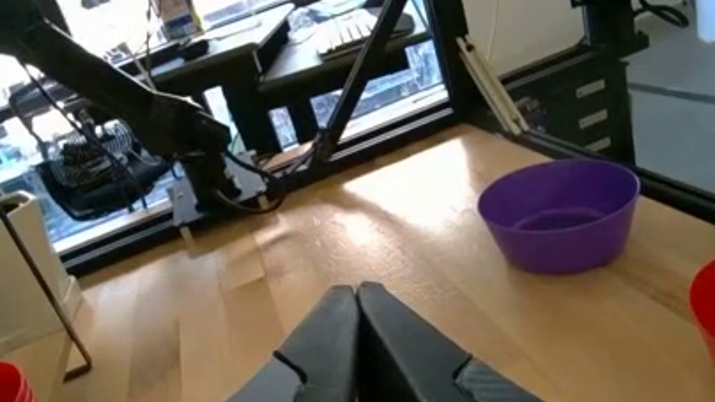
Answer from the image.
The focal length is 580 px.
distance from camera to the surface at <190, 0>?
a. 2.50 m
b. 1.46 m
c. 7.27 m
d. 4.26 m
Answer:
b
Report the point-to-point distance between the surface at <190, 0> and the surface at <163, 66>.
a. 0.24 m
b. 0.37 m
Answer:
b
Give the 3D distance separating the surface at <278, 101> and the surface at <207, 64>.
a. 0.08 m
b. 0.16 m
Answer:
b
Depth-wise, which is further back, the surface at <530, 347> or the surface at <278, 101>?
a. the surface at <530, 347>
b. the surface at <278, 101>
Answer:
b
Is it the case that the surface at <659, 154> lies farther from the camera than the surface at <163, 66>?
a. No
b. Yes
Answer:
b
